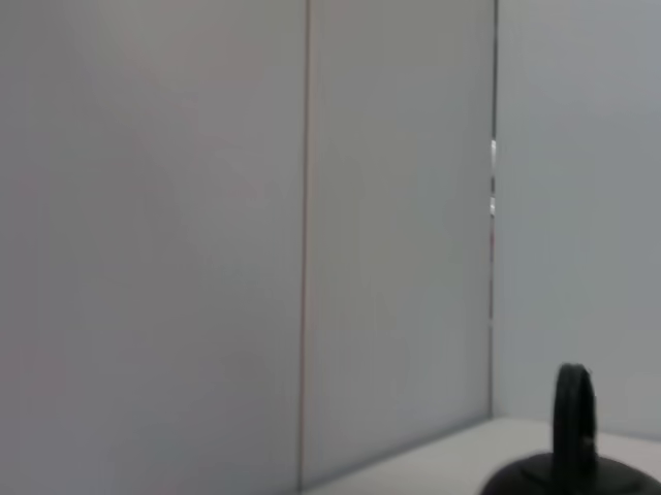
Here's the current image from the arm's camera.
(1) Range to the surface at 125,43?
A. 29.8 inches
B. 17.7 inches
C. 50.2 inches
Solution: B.
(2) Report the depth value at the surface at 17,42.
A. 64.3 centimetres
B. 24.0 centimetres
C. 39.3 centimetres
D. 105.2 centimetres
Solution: C.
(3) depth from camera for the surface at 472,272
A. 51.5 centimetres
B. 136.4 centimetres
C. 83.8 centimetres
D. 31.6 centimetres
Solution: C.
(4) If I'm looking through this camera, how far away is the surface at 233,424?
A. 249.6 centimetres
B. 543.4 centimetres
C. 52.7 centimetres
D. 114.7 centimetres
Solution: C.
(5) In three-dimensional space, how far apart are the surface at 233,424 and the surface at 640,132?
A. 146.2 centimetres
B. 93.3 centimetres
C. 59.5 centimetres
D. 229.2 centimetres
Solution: C.
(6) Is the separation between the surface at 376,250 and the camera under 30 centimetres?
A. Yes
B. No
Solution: B.
